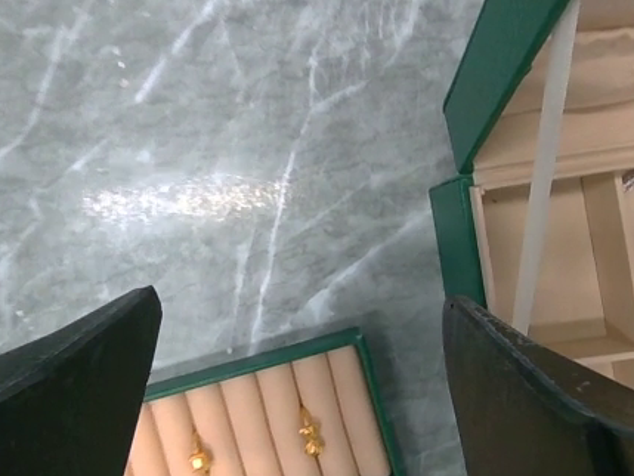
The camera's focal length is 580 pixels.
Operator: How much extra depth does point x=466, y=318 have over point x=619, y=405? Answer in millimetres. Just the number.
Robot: 49
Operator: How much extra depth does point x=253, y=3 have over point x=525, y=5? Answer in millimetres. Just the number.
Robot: 139
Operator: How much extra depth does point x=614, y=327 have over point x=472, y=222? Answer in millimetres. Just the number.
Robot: 46
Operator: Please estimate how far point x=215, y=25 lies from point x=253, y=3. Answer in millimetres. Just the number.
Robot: 21
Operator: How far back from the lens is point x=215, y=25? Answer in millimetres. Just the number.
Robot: 276
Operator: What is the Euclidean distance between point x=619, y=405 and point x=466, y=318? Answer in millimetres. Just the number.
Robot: 50
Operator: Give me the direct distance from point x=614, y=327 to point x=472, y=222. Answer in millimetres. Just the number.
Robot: 103
